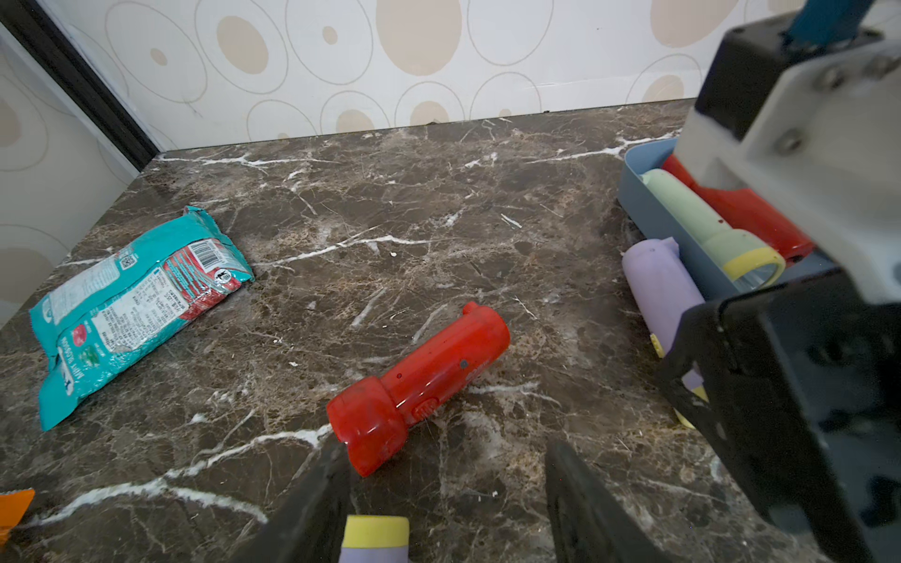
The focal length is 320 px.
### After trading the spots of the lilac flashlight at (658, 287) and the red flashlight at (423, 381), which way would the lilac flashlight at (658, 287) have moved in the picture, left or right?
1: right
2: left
2

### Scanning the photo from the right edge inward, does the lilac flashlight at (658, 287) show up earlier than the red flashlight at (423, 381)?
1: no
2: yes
2

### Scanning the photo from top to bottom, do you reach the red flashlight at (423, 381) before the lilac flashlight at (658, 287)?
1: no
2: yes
1

